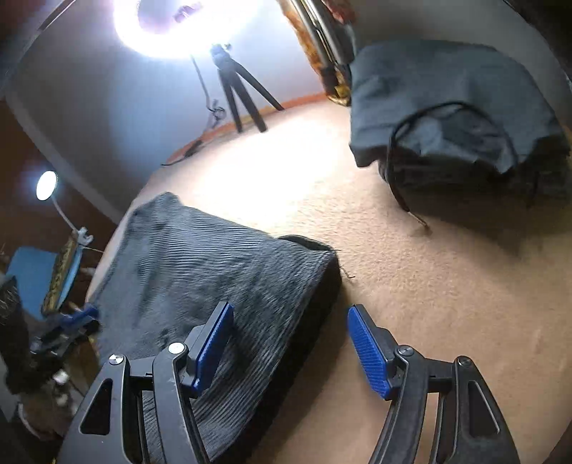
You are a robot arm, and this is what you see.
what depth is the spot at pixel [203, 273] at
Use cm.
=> 17.2
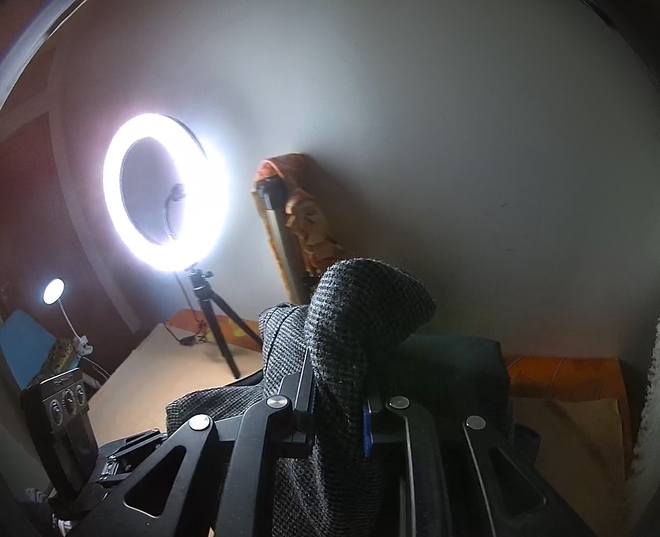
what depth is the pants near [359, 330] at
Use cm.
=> 10.3
